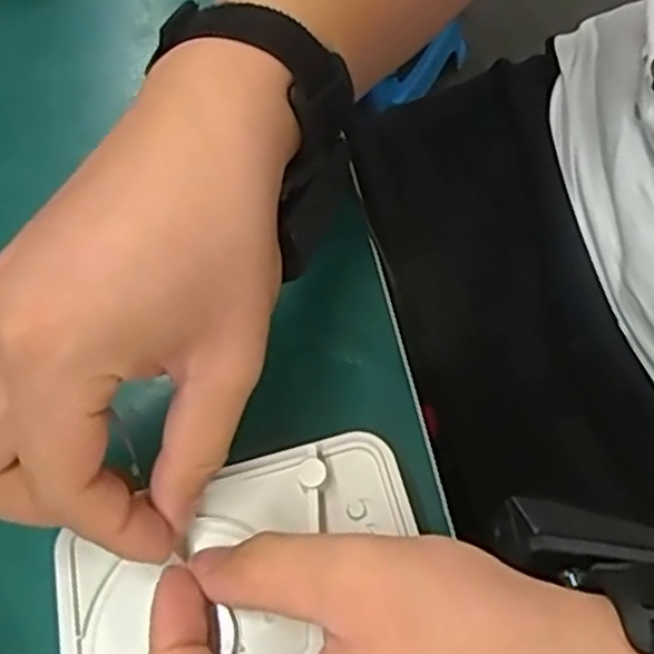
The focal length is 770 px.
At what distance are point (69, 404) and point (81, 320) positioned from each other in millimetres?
24

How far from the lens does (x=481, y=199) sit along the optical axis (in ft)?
1.610

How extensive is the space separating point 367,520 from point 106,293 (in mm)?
130

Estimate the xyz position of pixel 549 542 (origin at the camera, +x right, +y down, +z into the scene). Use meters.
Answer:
(0.072, 0.067, 0.264)

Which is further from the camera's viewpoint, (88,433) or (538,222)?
(538,222)

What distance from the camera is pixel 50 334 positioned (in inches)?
8.26

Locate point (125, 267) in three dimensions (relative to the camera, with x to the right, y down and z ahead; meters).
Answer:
(-0.058, -0.018, 0.219)

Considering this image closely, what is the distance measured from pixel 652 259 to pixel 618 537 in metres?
0.153

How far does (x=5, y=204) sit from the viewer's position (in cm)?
42.4

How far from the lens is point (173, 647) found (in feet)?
0.829

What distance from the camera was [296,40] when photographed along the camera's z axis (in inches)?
10.37

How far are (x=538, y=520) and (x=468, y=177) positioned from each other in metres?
0.274

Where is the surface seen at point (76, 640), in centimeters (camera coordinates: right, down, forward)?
(-8.4, 10.1, 27.5)

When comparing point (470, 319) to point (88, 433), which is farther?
point (470, 319)

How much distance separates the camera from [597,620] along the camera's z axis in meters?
0.224

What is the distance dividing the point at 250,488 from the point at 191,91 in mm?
145

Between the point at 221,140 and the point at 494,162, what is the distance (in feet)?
0.976

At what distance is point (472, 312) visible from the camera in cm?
50.3

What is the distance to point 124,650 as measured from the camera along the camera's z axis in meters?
0.274

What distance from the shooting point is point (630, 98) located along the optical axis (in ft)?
1.332
